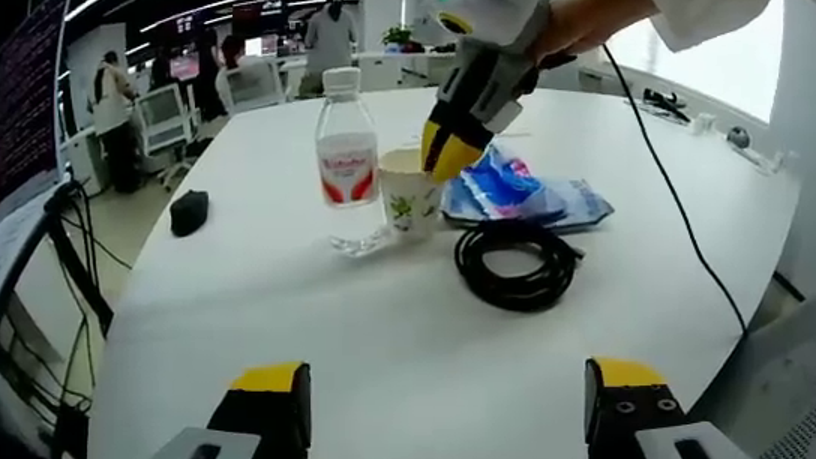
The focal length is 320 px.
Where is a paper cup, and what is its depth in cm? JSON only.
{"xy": [411, 195], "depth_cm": 29.7}
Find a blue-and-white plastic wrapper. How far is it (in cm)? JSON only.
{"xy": [498, 188], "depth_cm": 38.9}
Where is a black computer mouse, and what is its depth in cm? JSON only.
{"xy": [188, 212], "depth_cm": 31.6}
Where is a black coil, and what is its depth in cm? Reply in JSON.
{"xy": [537, 290], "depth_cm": 27.0}
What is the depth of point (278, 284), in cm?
26.7
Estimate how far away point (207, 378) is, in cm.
17.2
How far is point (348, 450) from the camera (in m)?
0.15
